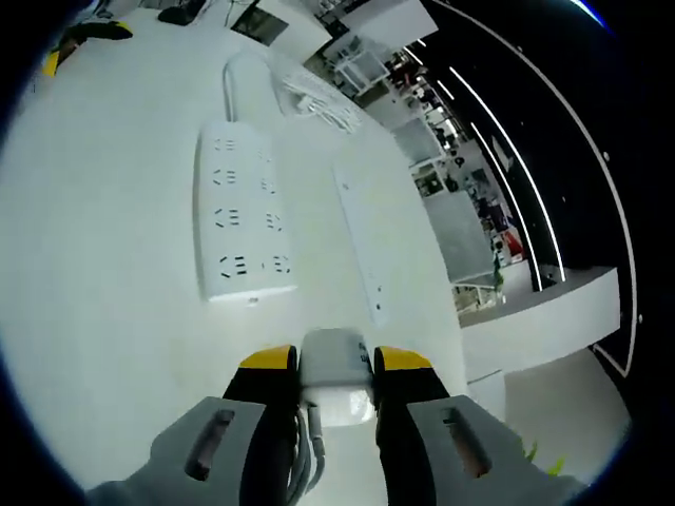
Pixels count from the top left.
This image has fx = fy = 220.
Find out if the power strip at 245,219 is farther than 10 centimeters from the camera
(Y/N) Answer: Y
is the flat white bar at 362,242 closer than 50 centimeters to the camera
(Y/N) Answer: Y
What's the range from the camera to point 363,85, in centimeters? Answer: Roughly 218.4 centimeters
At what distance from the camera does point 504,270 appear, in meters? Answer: Roughly 3.117 meters
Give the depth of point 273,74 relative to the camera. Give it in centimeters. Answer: Roughly 36.8 centimeters
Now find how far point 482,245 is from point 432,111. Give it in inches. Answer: Roughly 149.6 inches
